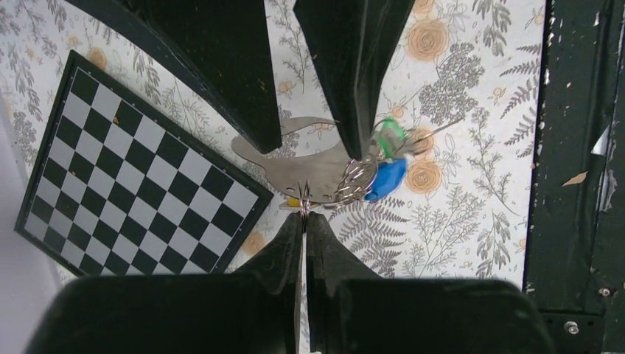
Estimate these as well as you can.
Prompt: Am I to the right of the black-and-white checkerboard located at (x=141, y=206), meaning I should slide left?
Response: Yes.

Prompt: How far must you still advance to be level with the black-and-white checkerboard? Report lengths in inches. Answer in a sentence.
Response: Looking down the gripper's axis, the fingertips are behind the black-and-white checkerboard by 6.7 inches.

